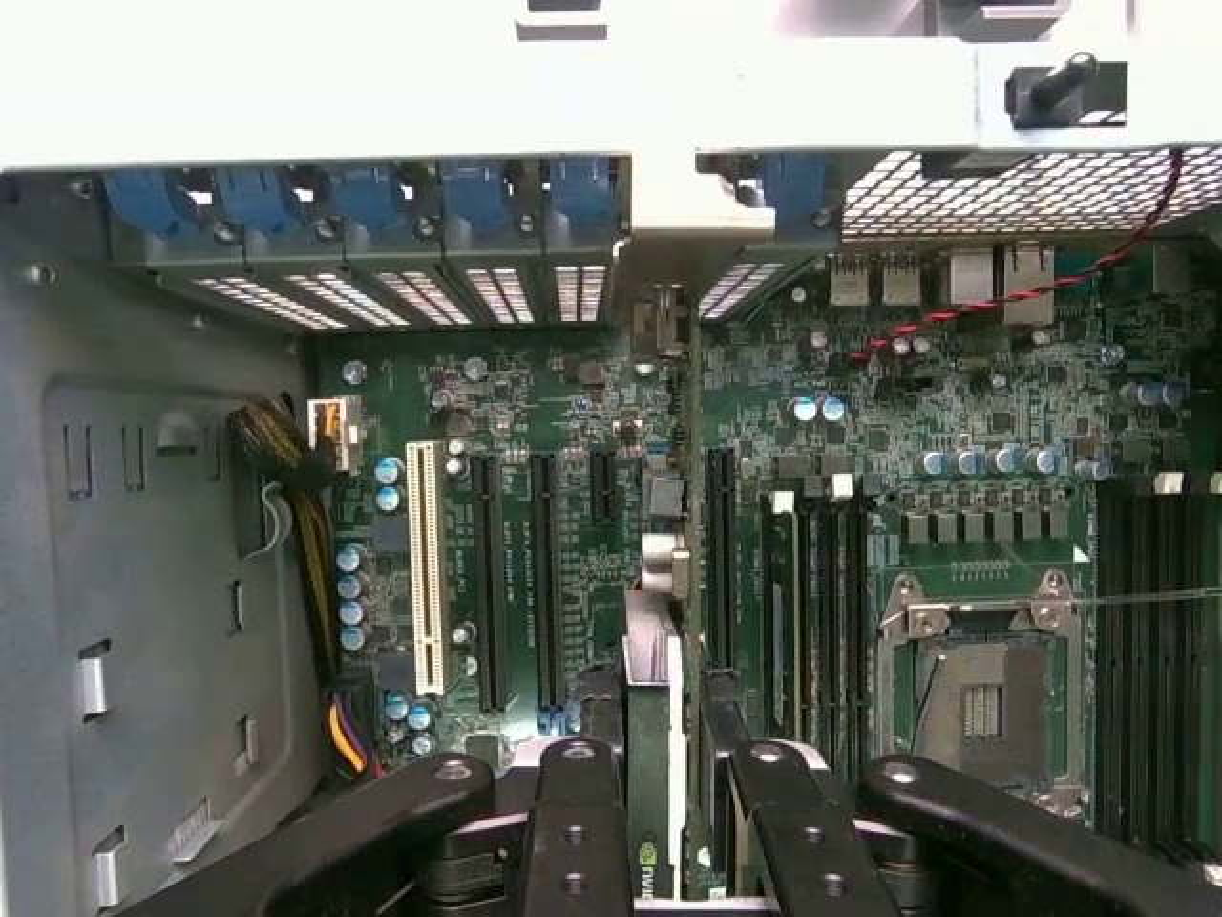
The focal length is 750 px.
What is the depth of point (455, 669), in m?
0.264
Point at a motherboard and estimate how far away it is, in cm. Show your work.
Location: (951, 568)
Edges: (341, 619), (1197, 533)
Span in pixels = √((1197 − 341)² + (619 − 533)²) = 860 px
Actual span ≈ 30.6 cm
Depth = focal length × actual span ÷ span in pixels = 750 × 30.6 ÷ 860 = 26.7 cm
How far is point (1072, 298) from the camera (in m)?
0.267
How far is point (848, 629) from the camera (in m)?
0.268
